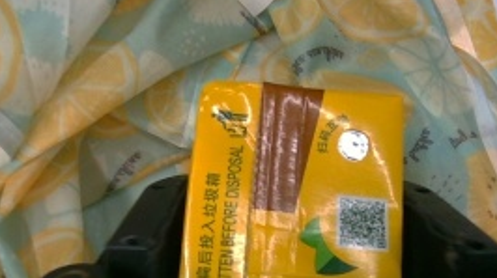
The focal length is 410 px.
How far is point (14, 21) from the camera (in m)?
0.114
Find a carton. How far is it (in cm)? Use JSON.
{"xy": [298, 260], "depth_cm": 7.2}
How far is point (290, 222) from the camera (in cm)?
7.3
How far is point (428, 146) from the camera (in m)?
0.159
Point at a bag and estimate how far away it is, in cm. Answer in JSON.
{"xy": [64, 92], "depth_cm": 13.0}
